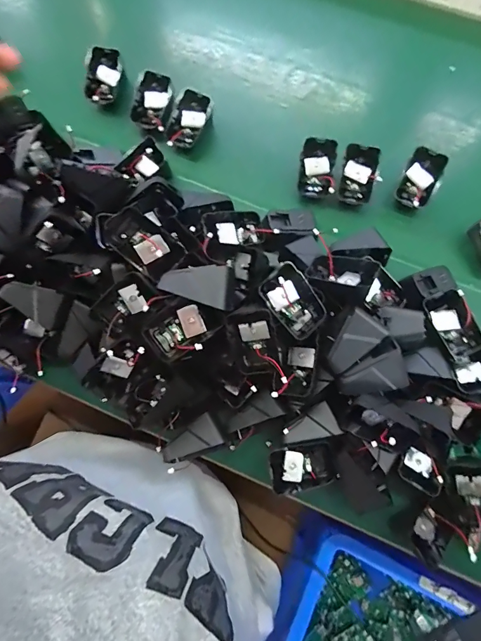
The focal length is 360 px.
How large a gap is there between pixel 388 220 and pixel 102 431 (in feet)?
1.525

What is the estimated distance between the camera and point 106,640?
7.70 inches

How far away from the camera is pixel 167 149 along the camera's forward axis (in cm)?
48.6

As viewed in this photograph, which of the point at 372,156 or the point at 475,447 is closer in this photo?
the point at 475,447

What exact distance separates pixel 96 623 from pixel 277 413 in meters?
0.210

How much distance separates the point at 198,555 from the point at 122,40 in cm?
81.4

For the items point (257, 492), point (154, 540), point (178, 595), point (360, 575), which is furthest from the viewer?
point (360, 575)

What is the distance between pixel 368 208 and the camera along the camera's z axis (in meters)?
0.445

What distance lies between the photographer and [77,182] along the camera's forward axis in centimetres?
38.7

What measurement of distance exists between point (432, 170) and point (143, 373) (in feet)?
1.354

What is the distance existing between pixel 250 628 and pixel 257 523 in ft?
0.355

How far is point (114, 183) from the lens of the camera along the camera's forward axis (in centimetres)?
40.8

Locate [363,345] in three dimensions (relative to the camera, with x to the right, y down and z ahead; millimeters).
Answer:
(117, 23, 338)

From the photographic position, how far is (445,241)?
17.60 inches

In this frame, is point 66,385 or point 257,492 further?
point 257,492

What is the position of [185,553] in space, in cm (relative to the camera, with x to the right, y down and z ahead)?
(-3.7, 16.2, 26.0)

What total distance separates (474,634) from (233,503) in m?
0.264

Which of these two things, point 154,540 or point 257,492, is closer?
point 154,540

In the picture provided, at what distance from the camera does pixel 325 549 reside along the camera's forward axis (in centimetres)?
48.2

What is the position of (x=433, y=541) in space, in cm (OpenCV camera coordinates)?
(19.3, 21.9, 35.3)

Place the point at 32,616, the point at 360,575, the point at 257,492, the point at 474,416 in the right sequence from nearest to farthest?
the point at 32,616, the point at 474,416, the point at 257,492, the point at 360,575

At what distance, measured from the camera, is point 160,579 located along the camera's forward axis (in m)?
0.233

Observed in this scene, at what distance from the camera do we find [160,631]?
8.06 inches
